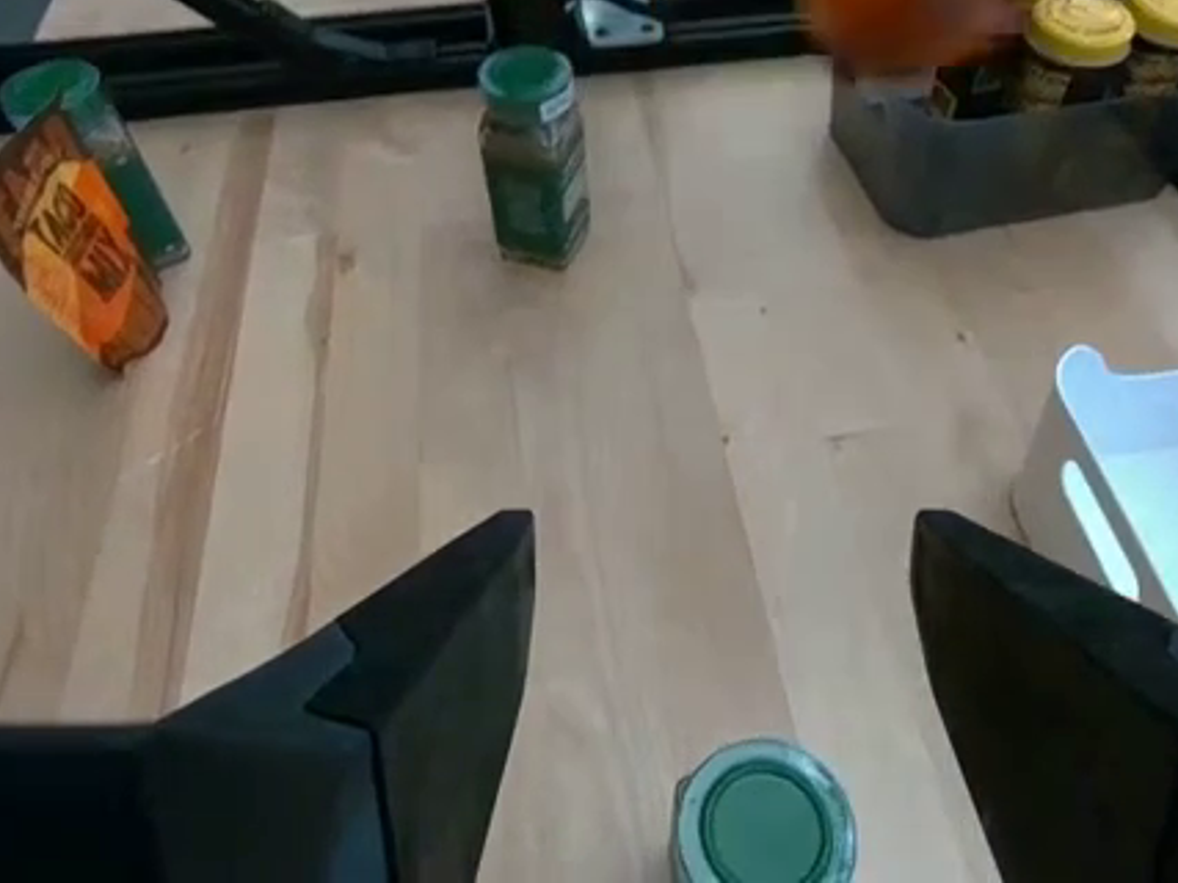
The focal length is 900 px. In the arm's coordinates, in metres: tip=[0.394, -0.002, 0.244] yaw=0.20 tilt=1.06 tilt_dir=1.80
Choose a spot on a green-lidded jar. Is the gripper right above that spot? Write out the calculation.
Green-lidded jar: at (765, 818)
Spot straight below the gripper: (719, 839)
Offset right in the picture ≈ 0.011 m
Offset up in the picture ≈ 0.006 m
Picture right, in the arm's axes = (cos(yaw), sin(yaw)) = (cos(0.20), sin(0.20)) = (0.980, 0.199)
Picture up, in the arm's axes = (-sin(yaw), cos(yaw)) = (-0.199, 0.980)
Move = offset right * picture right + offset up * picture up = 0.011 * (0.980, 0.199) + 0.006 * (-0.199, 0.980) = (0.010, 0.008) m
Goal = tip + move = (0.394, -0.002) + (0.010, 0.008) = (0.404, 0.006) m
Length of the move = sqrt(0.010^2 + 0.008^2) = 0.013 m
Lined up (within 0.02 m)? 0.013 < 0.02, so yes
